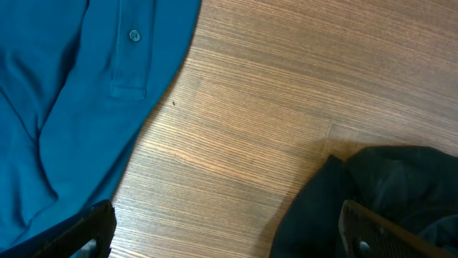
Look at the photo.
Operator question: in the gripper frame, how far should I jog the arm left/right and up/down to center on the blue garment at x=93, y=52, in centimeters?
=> left 14.1cm, then up 3.9cm
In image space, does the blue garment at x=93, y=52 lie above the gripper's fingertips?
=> yes
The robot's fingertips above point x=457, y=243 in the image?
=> yes
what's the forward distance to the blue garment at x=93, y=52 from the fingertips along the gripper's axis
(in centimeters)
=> 17.9cm
